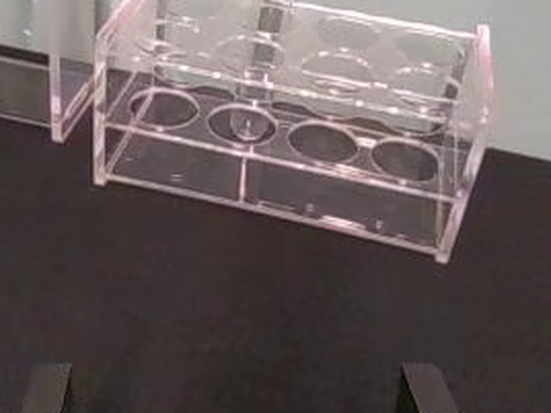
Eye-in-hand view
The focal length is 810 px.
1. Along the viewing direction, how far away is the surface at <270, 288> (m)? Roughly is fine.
0.32 m, roughly.
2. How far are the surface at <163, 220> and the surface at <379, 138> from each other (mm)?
I'd say 110 mm.
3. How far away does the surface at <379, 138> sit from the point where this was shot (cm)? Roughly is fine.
Depth: 38 cm.
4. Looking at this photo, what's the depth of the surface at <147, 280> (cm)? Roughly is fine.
31 cm.
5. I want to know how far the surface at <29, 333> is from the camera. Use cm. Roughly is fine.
Somewhere near 28 cm.
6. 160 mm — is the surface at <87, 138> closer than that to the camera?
No.
